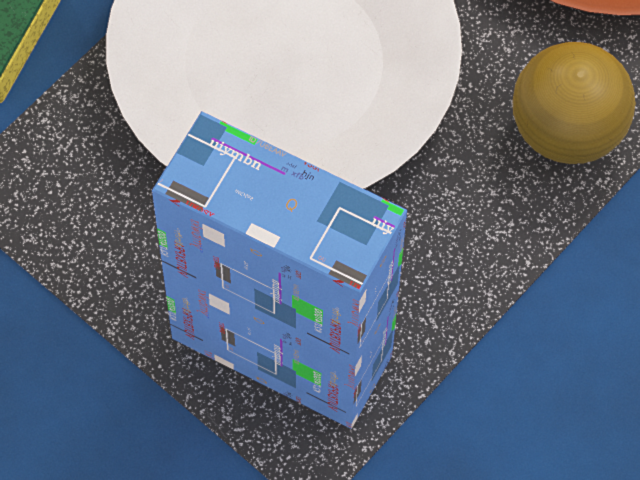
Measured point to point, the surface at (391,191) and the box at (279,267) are 7.3 inches apart.
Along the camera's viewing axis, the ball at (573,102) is 41.6 inches out.
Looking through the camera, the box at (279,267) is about 36.2 inches away.
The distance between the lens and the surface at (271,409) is 41.4 inches.
